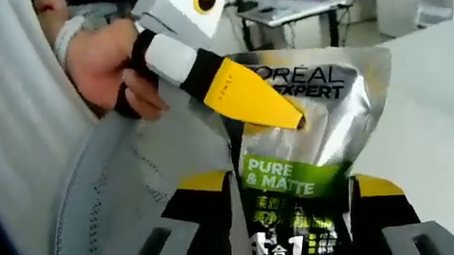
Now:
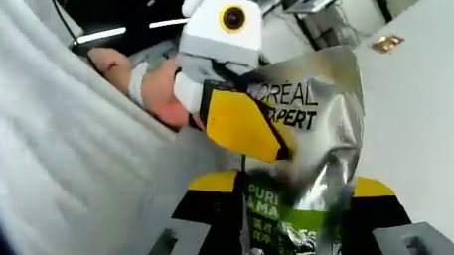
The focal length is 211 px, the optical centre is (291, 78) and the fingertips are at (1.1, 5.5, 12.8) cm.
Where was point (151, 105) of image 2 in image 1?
[73, 69]
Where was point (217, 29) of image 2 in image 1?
[189, 3]
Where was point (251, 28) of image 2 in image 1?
[215, 16]
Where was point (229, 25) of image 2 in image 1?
[200, 4]
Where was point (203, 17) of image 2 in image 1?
out of view
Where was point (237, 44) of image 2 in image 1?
[199, 26]
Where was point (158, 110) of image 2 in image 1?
[80, 77]
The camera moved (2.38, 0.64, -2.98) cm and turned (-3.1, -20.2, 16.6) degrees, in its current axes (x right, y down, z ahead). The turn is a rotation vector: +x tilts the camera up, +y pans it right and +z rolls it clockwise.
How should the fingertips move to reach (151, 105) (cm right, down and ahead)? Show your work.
In image 1: (73, 69)
Lens distortion: too large to triangulate
Depth ≈ 20.9 cm
Right of the camera ≈ -16.6 cm
Down from the camera ≈ 3.2 cm
From the fingertips = (right, down, depth) - fingertips = (-16.6, 3.2, 20.9) - (1.1, 5.5, 12.8) = (-17.7, -2.3, 8.1) cm
If I closed now, would that point be between the fingertips? no
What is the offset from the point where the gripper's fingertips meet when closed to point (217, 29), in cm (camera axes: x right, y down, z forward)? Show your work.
In image 1: (189, 3)
Lens distortion: too large to triangulate
Depth ≈ 17.1 cm
Right of the camera ≈ -6.4 cm
Down from the camera ≈ -4.3 cm
From the fingertips = (right, down, depth) - fingertips = (-6.4, -4.3, 17.1) - (1.1, 5.5, 12.8) = (-7.5, -9.8, 4.3) cm
If I closed now, would that point be between the fingertips? no
